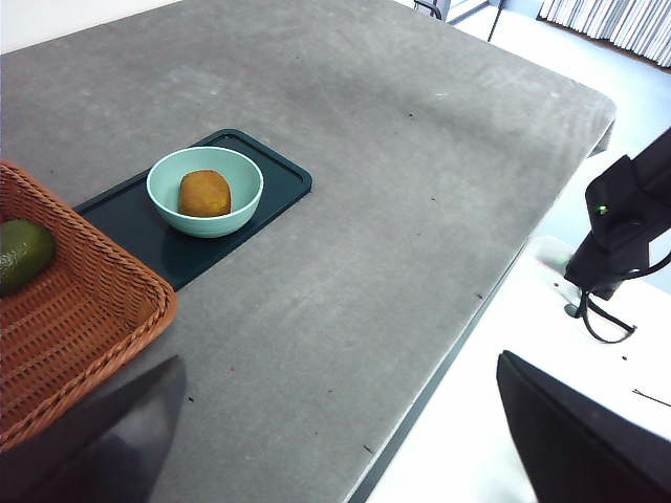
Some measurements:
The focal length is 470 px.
Q: Let's figure out how wide the bowl is.
A) 11.8 cm B) 17.9 cm
A: A
Q: Work out how far the dark plate is from the camera's viewpoint.
A) 111.3 cm B) 62.5 cm
A: B
Q: Which is the closer of the two, the basket or the desk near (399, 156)?
A) the basket B) the desk
A: A
